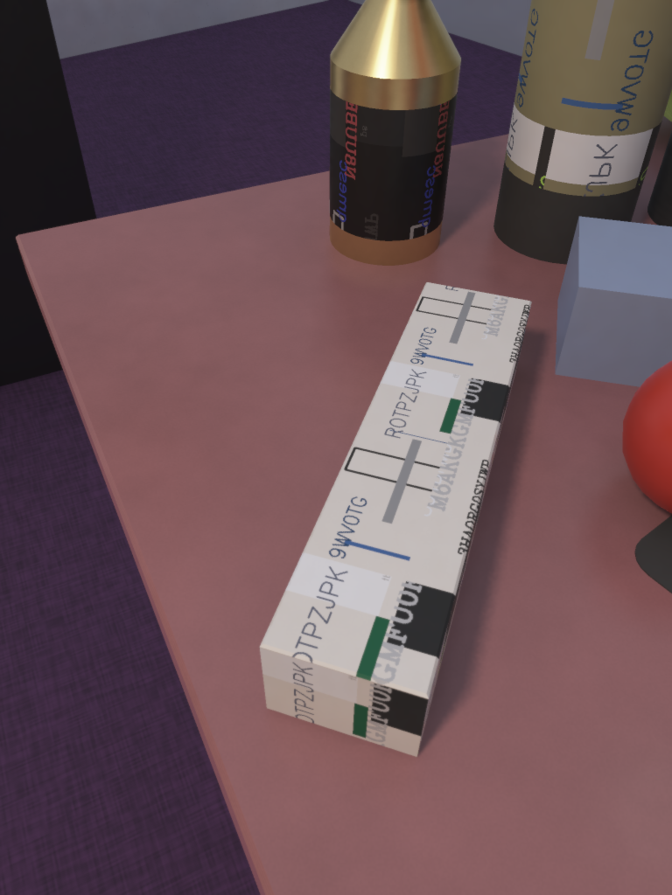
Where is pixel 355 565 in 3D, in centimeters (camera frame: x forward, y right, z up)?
(22.2, 0.6, -3.5)

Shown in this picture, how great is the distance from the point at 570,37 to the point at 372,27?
0.298 ft

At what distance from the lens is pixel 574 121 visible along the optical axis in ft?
1.197

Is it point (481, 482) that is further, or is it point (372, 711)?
point (481, 482)

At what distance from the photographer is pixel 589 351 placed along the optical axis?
334 millimetres

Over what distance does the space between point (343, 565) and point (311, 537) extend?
1.5 centimetres

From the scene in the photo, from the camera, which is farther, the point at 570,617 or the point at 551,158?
the point at 551,158

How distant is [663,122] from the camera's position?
0.564 metres

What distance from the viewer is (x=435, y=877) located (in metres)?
0.196

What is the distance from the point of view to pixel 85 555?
124.8cm

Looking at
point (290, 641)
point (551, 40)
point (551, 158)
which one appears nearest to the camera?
point (290, 641)

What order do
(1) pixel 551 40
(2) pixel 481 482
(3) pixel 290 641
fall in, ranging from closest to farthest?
1. (3) pixel 290 641
2. (2) pixel 481 482
3. (1) pixel 551 40

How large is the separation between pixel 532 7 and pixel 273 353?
0.685ft

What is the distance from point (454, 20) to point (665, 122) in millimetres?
3186

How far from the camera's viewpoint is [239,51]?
3.131 metres

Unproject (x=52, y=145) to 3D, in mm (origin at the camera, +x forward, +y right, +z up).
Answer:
(1302, -494, 525)

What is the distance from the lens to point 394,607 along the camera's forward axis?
0.694 ft

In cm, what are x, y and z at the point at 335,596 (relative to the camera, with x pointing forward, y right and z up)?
(21.4, 0.0, -4.3)

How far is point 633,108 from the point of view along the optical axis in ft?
1.177

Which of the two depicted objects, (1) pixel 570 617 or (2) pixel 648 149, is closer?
(1) pixel 570 617

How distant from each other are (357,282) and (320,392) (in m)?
0.093

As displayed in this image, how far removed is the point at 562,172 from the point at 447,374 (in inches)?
6.50

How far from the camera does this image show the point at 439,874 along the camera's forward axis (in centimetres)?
19.6
